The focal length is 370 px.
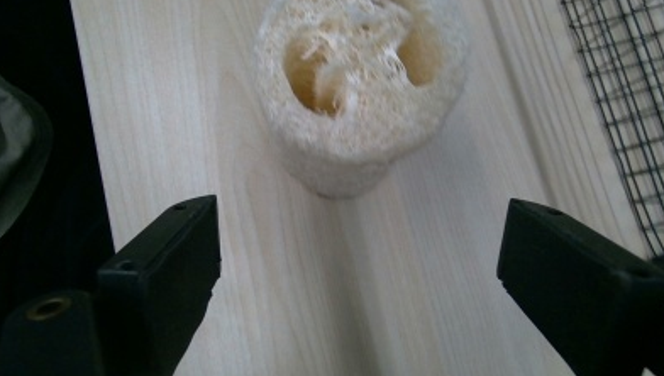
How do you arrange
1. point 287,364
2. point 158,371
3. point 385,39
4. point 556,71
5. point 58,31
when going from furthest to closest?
point 58,31 → point 556,71 → point 287,364 → point 385,39 → point 158,371

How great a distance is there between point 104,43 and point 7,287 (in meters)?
0.190

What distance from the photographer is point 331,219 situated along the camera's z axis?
0.578 feet

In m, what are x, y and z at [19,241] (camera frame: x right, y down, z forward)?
(-0.222, 0.038, 0.254)

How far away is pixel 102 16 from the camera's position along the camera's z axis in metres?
0.186

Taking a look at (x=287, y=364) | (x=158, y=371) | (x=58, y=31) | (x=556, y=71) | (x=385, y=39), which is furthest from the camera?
(x=58, y=31)

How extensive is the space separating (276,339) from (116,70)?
0.155 meters

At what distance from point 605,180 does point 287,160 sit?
0.156 meters

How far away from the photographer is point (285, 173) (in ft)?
0.585

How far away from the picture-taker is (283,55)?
101 mm

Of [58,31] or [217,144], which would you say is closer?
[217,144]

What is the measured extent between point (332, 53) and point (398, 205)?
94 mm

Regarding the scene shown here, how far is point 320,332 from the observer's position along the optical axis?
17.0cm

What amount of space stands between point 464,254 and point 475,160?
4.6 cm

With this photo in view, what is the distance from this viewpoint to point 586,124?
186mm

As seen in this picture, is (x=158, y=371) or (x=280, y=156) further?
(x=280, y=156)

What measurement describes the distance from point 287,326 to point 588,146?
171 mm

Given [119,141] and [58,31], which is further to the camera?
[58,31]

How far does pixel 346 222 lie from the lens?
176 mm

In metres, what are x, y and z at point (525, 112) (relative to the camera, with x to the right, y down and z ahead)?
(0.097, -0.038, 0.186)

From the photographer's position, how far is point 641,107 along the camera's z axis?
18.7cm

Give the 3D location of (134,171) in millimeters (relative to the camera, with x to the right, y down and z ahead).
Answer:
(-96, -8, 176)

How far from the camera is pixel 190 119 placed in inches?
7.10
